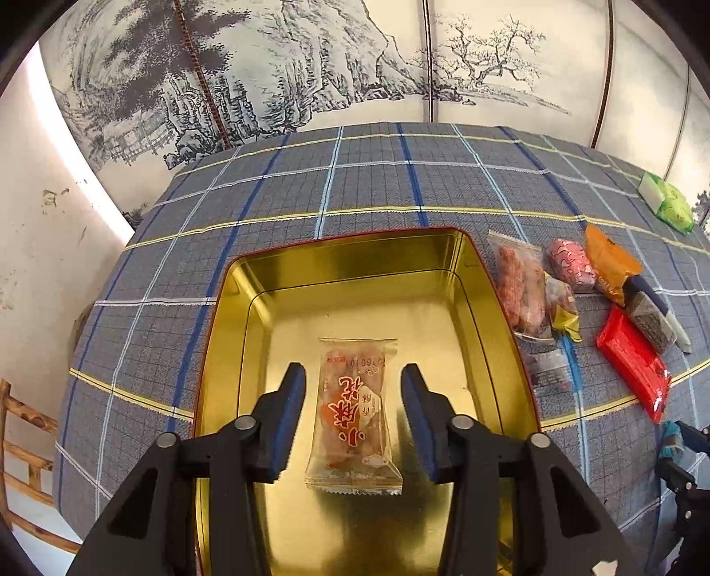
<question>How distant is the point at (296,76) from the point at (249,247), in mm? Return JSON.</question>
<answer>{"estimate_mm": 456}</answer>
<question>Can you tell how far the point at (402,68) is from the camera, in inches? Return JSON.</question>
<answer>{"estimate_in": 16.6}</answer>
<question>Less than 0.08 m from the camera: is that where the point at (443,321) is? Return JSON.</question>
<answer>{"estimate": false}</answer>
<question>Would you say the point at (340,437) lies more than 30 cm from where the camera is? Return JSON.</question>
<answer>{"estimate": false}</answer>
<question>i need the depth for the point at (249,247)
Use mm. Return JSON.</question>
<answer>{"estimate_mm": 270}</answer>
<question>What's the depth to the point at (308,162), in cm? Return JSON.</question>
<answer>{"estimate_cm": 36.3}</answer>
